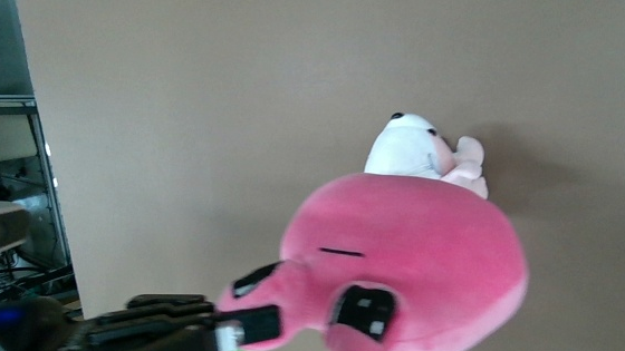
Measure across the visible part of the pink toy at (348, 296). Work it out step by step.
Real size ≈ 16.4 cm
Endpoints: (264, 349), (494, 205)
Size in pixels = sqrt((494 - 264)^2 + (349 - 205)^2) = 271 px
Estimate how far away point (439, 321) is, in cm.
22.0
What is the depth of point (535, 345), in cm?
59.8
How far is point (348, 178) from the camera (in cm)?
29.3
